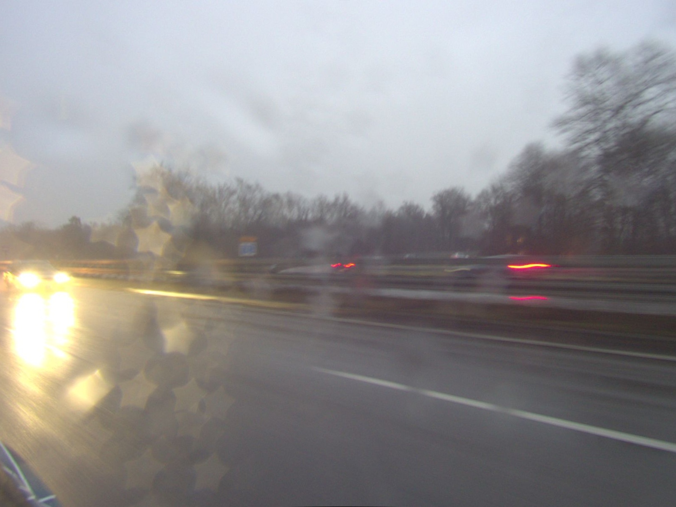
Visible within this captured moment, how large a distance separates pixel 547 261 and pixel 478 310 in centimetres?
176

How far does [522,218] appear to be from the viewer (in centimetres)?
911

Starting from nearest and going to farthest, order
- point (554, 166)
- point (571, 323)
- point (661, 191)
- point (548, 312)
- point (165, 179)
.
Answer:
point (571, 323), point (548, 312), point (661, 191), point (554, 166), point (165, 179)

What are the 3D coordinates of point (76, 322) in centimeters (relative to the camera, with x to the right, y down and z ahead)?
(-635, 162, 1037)

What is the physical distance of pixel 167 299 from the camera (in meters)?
15.7

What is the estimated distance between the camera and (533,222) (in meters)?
9.12

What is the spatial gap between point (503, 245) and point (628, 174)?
127 ft

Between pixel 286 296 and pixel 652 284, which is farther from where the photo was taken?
pixel 286 296

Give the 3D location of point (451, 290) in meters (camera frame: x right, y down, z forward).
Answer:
(2.74, 0.86, 10.06)

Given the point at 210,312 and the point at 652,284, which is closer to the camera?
the point at 652,284

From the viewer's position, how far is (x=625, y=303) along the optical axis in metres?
7.98

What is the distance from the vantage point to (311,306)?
12068 mm

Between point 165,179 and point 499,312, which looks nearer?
point 499,312

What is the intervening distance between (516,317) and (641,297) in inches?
85.8

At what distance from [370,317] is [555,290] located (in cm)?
420

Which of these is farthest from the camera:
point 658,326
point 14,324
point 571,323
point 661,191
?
point 661,191

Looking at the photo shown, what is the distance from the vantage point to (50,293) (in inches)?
771

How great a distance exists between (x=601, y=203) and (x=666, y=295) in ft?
115

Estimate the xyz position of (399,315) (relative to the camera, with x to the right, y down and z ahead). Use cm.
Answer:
(148, 144, 1008)

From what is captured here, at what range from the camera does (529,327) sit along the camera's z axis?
822cm

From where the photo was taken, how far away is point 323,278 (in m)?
12.9

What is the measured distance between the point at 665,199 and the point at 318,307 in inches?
1399

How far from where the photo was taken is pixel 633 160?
128 ft
